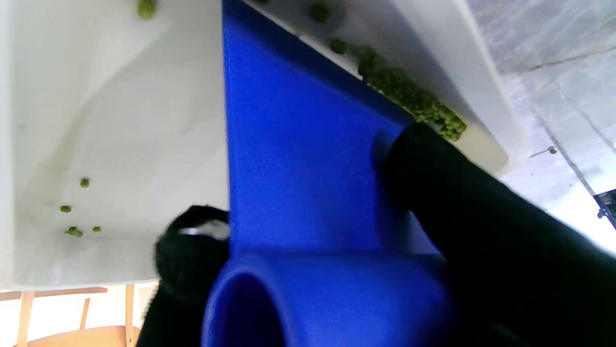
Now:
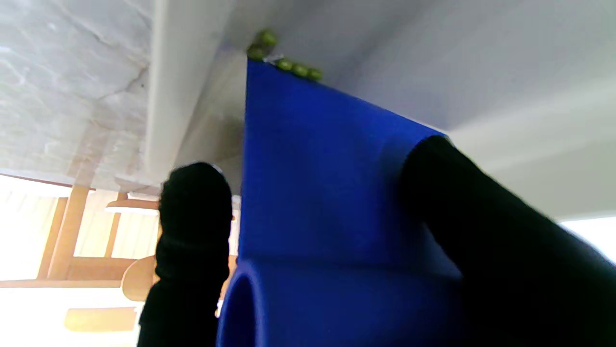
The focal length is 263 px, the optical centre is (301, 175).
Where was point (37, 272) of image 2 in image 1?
out of view
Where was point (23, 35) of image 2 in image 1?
out of view
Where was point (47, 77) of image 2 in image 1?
out of view
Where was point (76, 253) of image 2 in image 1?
out of view
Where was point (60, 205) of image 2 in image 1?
out of view
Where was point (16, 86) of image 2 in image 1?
out of view
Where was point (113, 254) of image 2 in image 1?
out of view
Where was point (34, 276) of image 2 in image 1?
out of view
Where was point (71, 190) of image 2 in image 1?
out of view
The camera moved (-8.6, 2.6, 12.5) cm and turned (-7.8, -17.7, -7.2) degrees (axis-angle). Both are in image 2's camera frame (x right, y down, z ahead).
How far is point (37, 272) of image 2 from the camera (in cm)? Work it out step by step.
Same point in image 1: out of view, so can't triangulate
Estimated depth: about 25.3 cm
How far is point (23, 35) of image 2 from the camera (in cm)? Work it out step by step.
Same point in image 1: out of view, so can't triangulate
Estimated depth: about 9.7 cm
